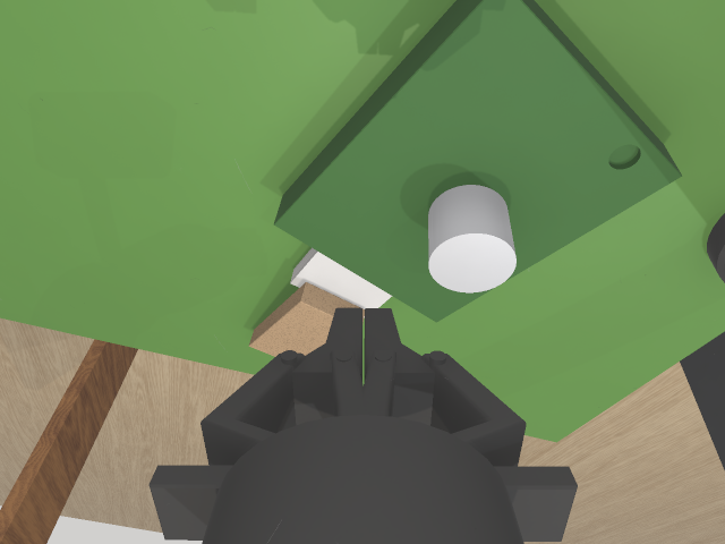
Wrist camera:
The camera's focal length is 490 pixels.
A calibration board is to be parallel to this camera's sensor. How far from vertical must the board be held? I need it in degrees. 42
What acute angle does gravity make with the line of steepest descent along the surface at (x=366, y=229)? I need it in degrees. 90
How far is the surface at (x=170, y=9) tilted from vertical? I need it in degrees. 90
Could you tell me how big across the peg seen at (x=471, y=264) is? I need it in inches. 1.8
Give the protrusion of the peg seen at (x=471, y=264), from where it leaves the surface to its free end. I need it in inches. 1.5
